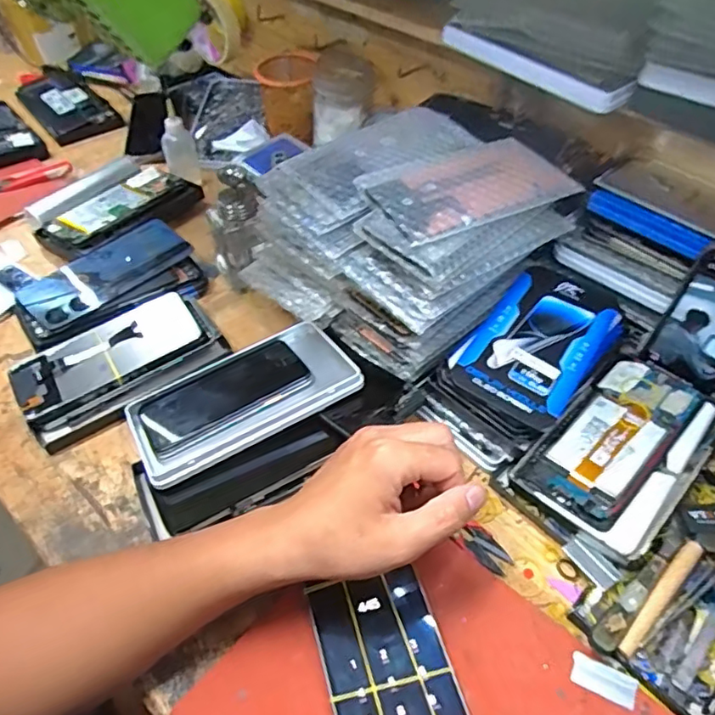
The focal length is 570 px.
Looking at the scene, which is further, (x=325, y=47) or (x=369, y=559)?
(x=325, y=47)

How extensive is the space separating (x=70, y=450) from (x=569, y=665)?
401mm

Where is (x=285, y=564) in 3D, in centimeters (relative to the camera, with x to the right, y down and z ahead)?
(-4.2, 12.1, 33.2)

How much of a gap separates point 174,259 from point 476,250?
0.312 meters

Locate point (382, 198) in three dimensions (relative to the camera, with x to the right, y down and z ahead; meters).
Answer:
(0.019, -0.123, 0.438)

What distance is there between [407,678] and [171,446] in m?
0.238

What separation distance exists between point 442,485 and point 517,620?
0.398 feet

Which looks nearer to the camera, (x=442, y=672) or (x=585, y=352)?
(x=442, y=672)

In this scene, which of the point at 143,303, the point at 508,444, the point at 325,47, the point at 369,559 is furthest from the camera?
the point at 325,47

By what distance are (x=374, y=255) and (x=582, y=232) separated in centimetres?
20.4

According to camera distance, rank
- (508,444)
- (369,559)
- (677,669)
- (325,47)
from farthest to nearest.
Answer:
1. (325,47)
2. (508,444)
3. (677,669)
4. (369,559)

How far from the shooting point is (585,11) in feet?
1.380

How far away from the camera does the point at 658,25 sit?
38.0cm

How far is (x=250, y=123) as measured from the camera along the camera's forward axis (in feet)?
2.499

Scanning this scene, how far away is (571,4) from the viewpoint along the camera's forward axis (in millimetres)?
424

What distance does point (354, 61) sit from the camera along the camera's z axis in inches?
26.87

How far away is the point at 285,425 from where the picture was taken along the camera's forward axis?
0.448 meters

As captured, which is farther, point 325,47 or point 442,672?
point 325,47

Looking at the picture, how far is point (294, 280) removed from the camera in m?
0.512

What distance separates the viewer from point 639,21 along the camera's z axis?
0.396m

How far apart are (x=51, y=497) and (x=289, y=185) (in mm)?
311

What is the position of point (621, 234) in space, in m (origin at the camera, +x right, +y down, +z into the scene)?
(0.235, -0.109, 0.507)

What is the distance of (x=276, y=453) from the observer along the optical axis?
0.464 metres
